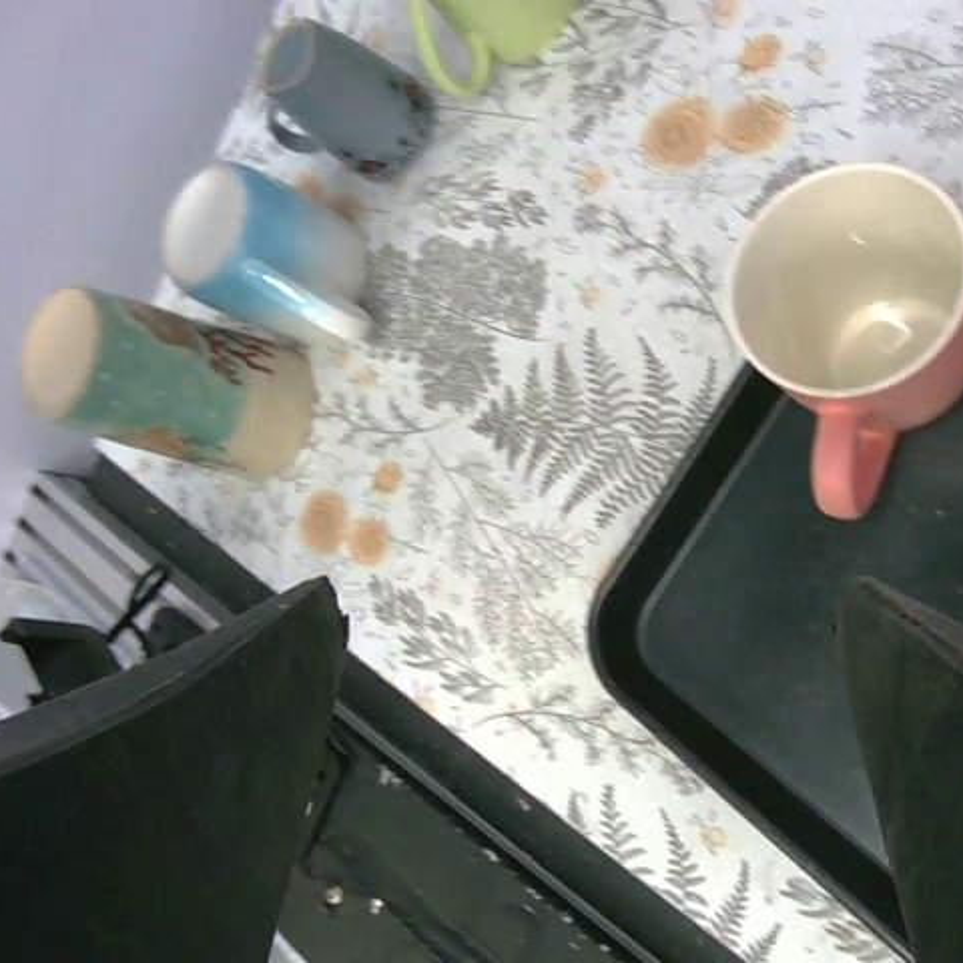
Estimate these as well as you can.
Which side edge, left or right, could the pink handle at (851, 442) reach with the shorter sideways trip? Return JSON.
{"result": "right"}

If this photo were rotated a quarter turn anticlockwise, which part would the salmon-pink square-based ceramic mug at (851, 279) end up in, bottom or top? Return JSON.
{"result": "top"}

